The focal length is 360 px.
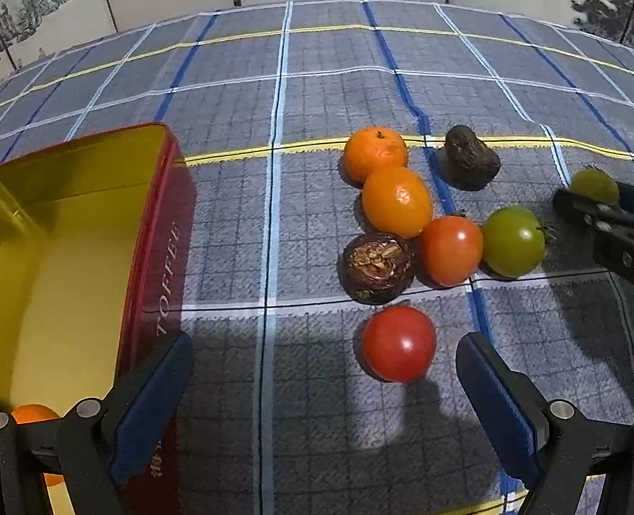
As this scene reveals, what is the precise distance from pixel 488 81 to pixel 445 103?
0.071m

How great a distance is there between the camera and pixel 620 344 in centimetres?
14.1

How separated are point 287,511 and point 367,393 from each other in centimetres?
6.3

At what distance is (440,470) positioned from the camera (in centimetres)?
12.4

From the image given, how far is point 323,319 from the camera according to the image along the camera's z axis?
0.165 metres

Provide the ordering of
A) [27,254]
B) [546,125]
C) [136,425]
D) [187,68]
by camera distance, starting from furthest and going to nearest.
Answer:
[187,68]
[546,125]
[27,254]
[136,425]

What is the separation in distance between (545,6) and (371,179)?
2.774ft

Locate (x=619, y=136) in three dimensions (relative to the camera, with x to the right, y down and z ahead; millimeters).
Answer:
(290, -110, 233)

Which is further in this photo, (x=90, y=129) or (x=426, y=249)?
(x=90, y=129)

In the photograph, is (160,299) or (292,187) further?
(292,187)

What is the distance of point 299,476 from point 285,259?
10.6cm

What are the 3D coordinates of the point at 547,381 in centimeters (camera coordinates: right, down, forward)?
(11.0, 6.2, 13.8)

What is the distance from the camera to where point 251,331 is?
6.43 inches

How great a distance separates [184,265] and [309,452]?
0.112 metres

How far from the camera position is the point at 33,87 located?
13.91 inches

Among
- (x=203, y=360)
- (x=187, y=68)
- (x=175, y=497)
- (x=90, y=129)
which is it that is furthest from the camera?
(x=187, y=68)

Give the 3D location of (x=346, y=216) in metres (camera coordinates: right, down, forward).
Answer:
(0.017, -0.023, 0.196)

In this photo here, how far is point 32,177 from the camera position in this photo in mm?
190

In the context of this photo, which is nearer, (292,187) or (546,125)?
(292,187)

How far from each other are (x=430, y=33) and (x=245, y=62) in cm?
21.3

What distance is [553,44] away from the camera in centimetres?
33.7

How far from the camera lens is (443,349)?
15.3 cm

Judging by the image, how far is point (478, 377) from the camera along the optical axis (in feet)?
0.300
